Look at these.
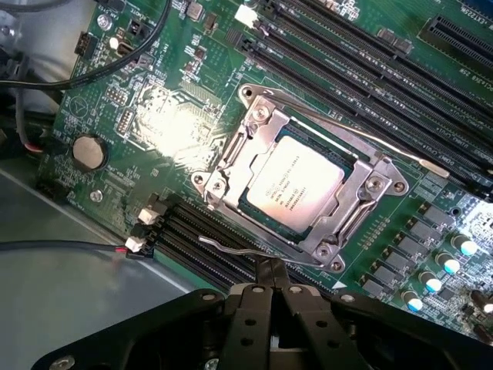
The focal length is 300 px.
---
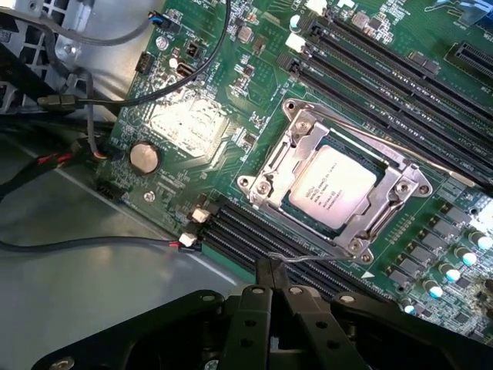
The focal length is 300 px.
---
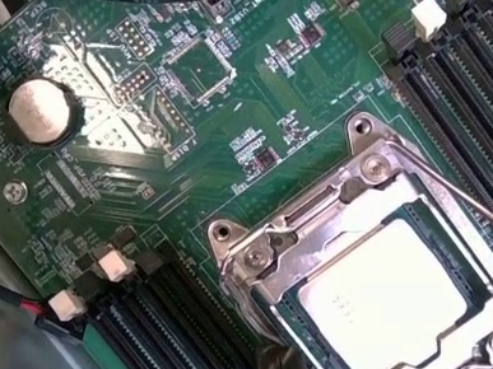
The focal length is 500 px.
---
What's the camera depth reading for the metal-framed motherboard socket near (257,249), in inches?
6.2
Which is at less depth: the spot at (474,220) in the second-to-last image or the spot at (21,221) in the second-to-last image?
spot at (474,220) in the second-to-last image
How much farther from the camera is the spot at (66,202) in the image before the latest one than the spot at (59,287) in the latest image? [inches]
1.9
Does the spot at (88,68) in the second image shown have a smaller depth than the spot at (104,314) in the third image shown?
no
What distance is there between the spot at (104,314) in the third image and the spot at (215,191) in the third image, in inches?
2.1
